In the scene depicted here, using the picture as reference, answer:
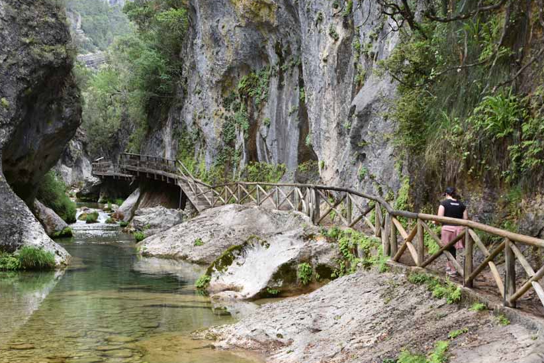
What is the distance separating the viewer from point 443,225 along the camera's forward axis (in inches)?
316

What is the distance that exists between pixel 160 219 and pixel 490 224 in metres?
18.8

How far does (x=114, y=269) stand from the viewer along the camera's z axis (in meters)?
15.9

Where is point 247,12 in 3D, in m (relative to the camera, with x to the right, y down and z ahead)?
(-1.22, -8.30, 24.95)

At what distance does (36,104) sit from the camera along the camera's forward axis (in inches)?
794

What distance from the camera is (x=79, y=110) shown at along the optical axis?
75.8 feet

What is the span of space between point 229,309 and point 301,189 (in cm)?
878

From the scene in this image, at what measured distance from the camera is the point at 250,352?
7.41 metres

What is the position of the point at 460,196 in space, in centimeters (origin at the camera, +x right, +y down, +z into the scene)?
(358, 28, 970)

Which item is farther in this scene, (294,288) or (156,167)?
(156,167)

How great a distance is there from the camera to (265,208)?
18.0 m

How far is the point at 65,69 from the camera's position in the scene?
68.3 ft

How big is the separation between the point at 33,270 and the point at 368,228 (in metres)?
10.3

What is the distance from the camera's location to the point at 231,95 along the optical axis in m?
29.1

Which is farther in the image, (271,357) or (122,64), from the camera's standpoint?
(122,64)

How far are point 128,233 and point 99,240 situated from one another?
11.7ft

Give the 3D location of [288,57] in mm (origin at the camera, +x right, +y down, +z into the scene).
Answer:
(786, -5990, 24672)

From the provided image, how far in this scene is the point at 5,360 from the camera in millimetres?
6927

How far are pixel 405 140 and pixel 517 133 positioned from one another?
3232mm

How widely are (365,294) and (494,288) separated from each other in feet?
6.38

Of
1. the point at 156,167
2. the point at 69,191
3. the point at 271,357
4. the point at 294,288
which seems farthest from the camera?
the point at 69,191

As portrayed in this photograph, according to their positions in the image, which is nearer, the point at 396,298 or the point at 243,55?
the point at 396,298

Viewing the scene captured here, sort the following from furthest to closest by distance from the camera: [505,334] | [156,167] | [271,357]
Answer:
1. [156,167]
2. [271,357]
3. [505,334]
